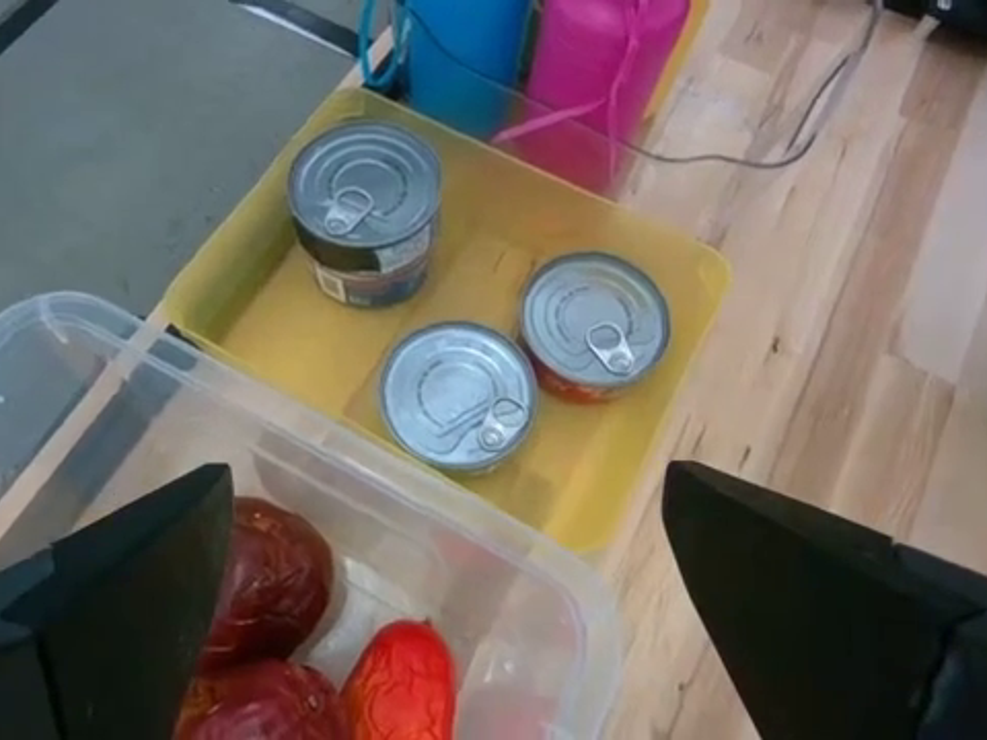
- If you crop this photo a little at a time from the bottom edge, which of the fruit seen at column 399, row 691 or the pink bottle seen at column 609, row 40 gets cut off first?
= the fruit
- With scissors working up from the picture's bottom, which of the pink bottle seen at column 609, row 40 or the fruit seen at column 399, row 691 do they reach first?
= the fruit
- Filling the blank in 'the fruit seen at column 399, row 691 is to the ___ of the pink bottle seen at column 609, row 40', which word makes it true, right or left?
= left
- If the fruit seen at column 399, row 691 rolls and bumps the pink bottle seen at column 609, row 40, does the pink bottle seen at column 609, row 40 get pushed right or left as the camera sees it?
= right
